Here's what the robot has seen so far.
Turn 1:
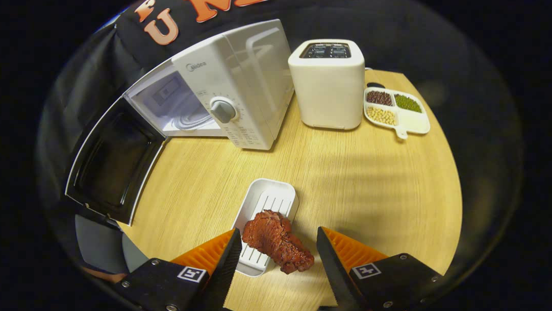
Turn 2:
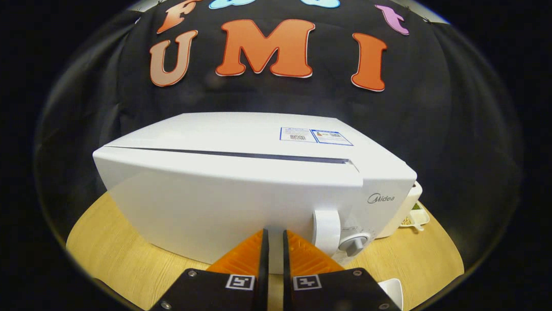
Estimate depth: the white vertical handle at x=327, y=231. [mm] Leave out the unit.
115

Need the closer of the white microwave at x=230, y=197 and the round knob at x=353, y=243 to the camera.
white microwave

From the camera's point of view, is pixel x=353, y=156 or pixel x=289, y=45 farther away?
pixel x=289, y=45

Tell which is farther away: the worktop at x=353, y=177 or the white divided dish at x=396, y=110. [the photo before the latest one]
white divided dish

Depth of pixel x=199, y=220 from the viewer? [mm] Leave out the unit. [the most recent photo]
150

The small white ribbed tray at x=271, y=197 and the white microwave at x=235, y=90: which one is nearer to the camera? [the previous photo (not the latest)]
white microwave

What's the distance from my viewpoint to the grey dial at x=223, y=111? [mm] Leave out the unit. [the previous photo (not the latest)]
229

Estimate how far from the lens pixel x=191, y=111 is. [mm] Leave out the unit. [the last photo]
628

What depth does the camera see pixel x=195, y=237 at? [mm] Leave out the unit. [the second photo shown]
170

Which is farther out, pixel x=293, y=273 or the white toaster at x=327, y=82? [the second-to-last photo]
white toaster at x=327, y=82

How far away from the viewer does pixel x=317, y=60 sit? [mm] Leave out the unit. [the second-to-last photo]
210

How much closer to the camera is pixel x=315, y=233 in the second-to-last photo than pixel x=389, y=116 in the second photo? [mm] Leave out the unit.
336

